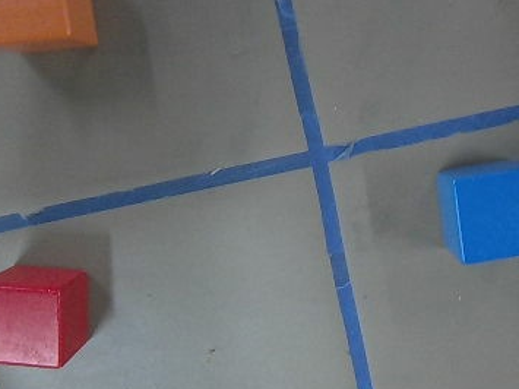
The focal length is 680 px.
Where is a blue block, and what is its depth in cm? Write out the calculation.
Pixel: (491, 204)
Endpoints: (487, 165), (500, 257)
Span in pixels = sqrt((500 - 487)^2 + (257 - 165)^2) = 93 px
Actual span: about 5.2 cm
Depth = focal length * actual span / span in pixels = 680 * 5.2 / 93 = 38.0 cm
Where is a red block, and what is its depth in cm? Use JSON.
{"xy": [31, 306], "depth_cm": 38.4}
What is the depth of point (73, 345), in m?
0.415
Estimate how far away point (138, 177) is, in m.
0.416
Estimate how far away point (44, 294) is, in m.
0.382
